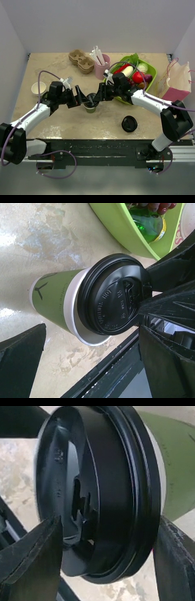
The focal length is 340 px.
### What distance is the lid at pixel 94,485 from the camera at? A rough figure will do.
135 mm

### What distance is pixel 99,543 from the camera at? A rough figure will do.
139 mm

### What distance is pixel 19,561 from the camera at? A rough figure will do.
94 mm

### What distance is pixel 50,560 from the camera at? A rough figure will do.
123 mm

